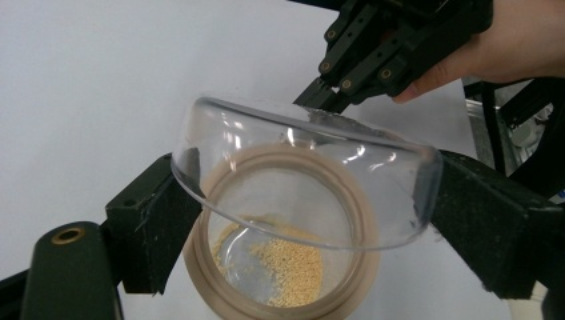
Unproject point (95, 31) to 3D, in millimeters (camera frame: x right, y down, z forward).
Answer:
(-189, -130, 289)

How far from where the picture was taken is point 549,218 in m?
0.06

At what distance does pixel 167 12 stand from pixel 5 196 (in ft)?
0.76

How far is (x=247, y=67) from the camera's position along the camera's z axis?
29.0 centimetres

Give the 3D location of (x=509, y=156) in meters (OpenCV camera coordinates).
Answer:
(0.941, -0.015, 1.188)

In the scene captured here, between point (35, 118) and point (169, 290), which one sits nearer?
point (169, 290)

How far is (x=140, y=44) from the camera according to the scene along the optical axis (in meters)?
0.29

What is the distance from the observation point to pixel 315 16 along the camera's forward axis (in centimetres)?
34.8

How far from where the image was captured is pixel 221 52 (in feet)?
0.97

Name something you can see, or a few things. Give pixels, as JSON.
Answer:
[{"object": "clear lid", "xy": [304, 180]}]

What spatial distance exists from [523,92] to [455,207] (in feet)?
4.53

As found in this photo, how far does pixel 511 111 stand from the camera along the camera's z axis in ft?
3.87

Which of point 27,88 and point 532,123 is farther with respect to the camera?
point 532,123

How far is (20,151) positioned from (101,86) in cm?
8.0

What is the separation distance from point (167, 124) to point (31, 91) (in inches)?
4.69

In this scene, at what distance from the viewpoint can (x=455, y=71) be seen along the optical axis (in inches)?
6.94

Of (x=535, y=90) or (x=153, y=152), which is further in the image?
(x=535, y=90)

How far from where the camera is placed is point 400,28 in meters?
0.16
